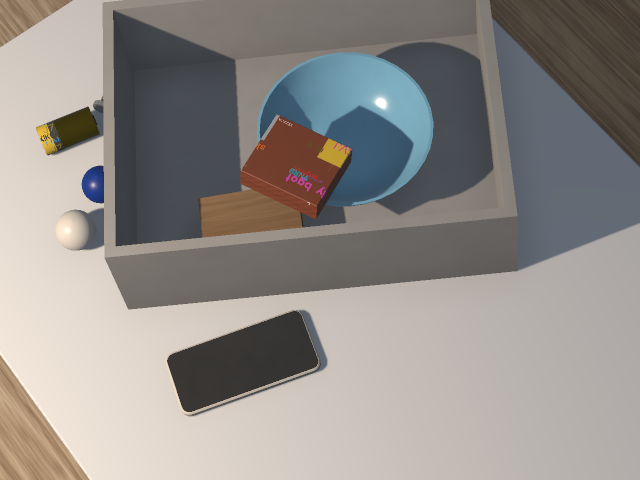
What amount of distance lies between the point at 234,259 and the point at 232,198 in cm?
10.4

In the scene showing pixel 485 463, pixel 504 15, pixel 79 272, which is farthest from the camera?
pixel 504 15

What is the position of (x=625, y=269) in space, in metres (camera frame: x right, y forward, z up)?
(0.308, 1.776, -0.030)

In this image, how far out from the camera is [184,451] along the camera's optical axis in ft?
5.68

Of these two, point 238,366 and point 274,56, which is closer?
point 238,366

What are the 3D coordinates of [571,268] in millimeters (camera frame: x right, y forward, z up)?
(255, 1782, -29)

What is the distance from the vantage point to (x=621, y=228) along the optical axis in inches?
70.75

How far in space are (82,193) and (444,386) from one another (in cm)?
44.6

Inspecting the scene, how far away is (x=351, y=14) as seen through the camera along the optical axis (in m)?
1.87

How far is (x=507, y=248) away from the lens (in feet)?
5.71

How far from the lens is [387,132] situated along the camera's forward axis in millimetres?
1844

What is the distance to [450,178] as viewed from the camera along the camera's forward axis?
1.84m

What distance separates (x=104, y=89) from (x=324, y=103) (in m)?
0.23

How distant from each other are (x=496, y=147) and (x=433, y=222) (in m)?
0.11

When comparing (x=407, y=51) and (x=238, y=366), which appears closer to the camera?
(x=238, y=366)

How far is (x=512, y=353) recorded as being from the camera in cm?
174.6

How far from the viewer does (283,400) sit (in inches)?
68.78

